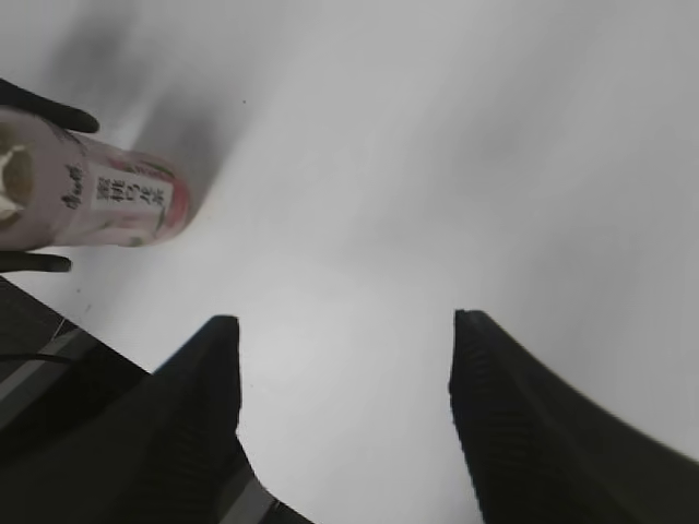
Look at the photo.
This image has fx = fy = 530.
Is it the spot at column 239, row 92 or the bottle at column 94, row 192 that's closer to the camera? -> The bottle at column 94, row 192.
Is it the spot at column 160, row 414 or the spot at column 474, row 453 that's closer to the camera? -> The spot at column 160, row 414.
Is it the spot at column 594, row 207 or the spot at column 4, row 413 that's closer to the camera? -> The spot at column 594, row 207.
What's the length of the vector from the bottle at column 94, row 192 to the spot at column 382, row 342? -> 8.5 inches.
